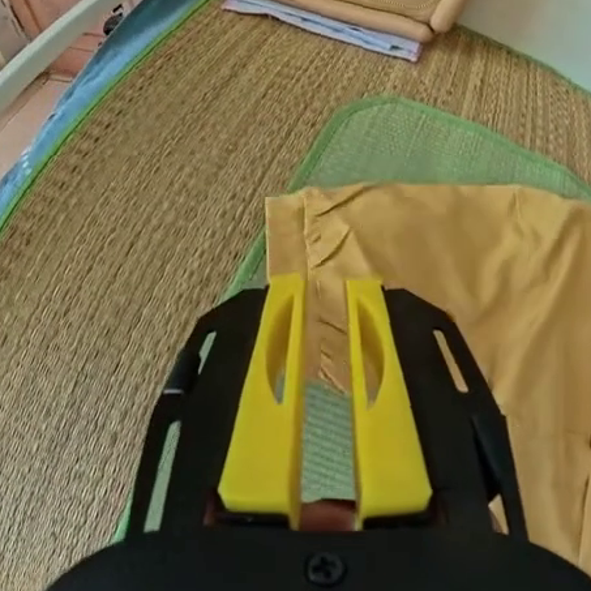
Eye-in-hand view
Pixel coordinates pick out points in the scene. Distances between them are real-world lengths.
the spot at x=308, y=123 distance from the spot at x=294, y=149: 4.2 centimetres
the spot at x=94, y=119 depth: 37.3 centimetres
the spot at x=485, y=58 z-depth: 43.0 centimetres
the spot at x=294, y=149 range from camera: 36.2 centimetres
depth excess of the spot at x=308, y=123 over the spot at x=292, y=227: 5.4 centimetres
distance between the spot at x=286, y=67 and the spot at x=358, y=153: 16.1 centimetres
